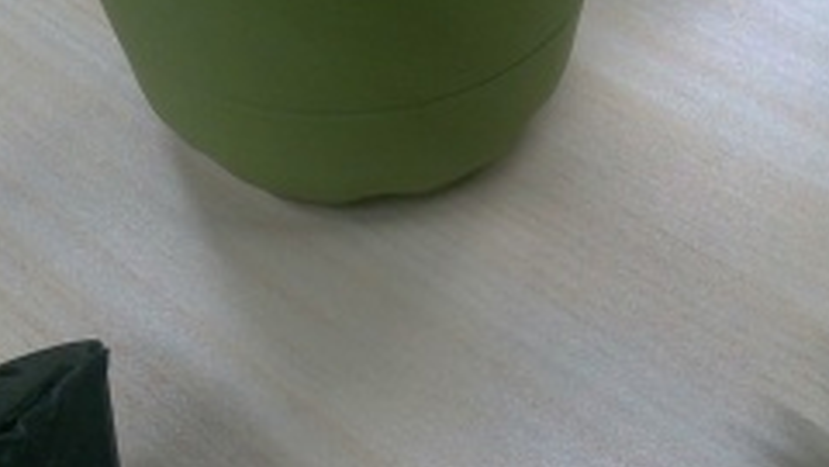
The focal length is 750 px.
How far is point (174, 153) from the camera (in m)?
0.123
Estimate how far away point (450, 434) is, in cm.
10.2
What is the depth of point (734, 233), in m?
0.116
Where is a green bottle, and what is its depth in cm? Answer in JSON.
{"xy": [347, 29], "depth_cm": 8.0}
